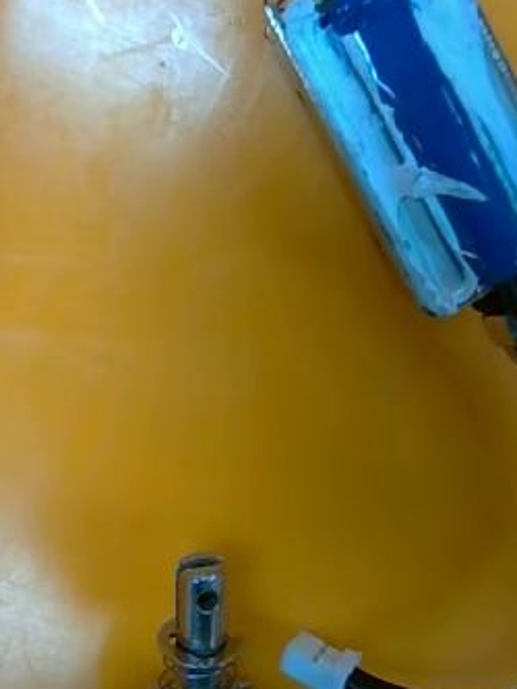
**Question:** Tell me the distance from the viewpoint to point (x=189, y=675).
1: 0.091 m
2: 0.053 m
**Answer:** 1

**Question:** How far is point (x=358, y=363) from me, looking through this camera?
1: 0.090 m
2: 0.158 m
**Answer:** 1

**Question:** What's the camera's distance to point (x=462, y=232)?
1: 0.071 m
2: 0.042 m
**Answer:** 1

**Question:** What is the direct line distance between point (x=358, y=363) and point (x=83, y=640)?
1: 0.050 m
2: 0.170 m
3: 0.314 m
4: 0.092 m
**Answer:** 1

